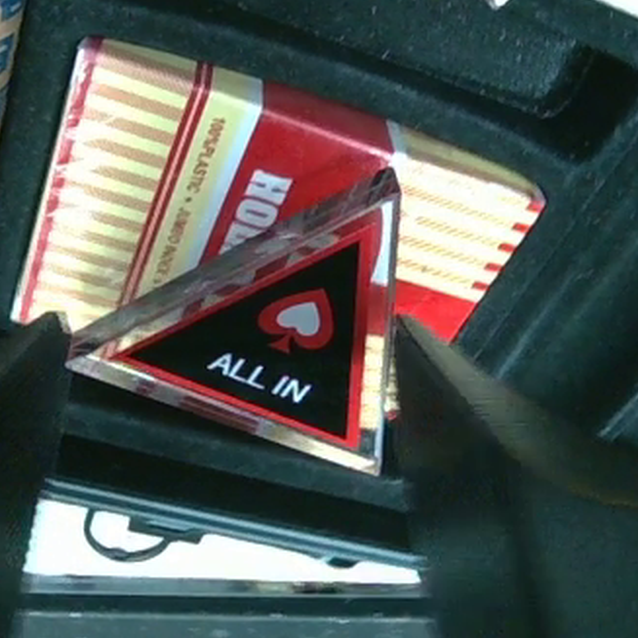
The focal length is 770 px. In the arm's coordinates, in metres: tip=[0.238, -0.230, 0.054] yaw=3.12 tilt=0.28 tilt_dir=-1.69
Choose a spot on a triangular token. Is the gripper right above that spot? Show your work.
Triangular token: pixel (266, 340)
Where the gripper would land: (227, 330)
Gap right in the image ≈ 0.008 m
Gap up in the image ≈ -0.003 m
Image right, in the arm's axes = (cos(yaw), sin(yaw)) = (cos(3.12), sin(3.12)) = (-1.000, 0.022)
Image up, in the arm's axes = (-sin(yaw), cos(yaw)) = (-0.022, -1.000)
Move = gap right * image right + gap up * image up = 0.008 * (-1.000, 0.022) + (-0.003) * (-0.022, -1.000) = (-0.008, 0.003) m
Target = tip + move = (0.238, -0.230) + (-0.008, 0.003) = (0.230, -0.227) m
Distance to move = sqrt((-0.008)^2 + 0.003^2) = 0.009 m
Lined up (within 0.02 m)? 0.009 < 0.02, so yes
